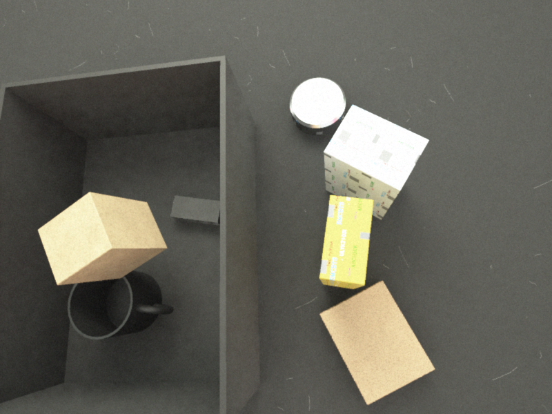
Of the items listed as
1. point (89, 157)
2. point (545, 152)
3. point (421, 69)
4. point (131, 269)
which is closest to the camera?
point (131, 269)

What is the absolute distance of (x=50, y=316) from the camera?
0.526 metres

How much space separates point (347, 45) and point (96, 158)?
0.462 metres

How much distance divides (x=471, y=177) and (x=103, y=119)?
1.830 feet

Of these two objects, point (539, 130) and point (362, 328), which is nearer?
point (362, 328)

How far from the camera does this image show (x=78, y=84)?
47.6 centimetres

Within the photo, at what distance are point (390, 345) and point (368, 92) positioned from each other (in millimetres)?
378

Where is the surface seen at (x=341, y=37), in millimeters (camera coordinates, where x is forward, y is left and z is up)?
(616, -110, 284)

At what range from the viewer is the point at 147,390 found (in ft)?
1.559

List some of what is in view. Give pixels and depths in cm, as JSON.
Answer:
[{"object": "box", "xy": [346, 242], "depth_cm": 35.7}]

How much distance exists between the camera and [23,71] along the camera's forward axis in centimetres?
69.8

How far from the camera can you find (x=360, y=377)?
460 mm

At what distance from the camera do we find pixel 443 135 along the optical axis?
0.552 metres

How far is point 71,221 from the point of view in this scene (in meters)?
0.392

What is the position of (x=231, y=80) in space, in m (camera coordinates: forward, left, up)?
(0.463, 0.056, 0.159)

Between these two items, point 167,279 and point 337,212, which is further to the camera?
point 167,279

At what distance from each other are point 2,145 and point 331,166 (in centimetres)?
41.5

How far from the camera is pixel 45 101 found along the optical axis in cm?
51.4
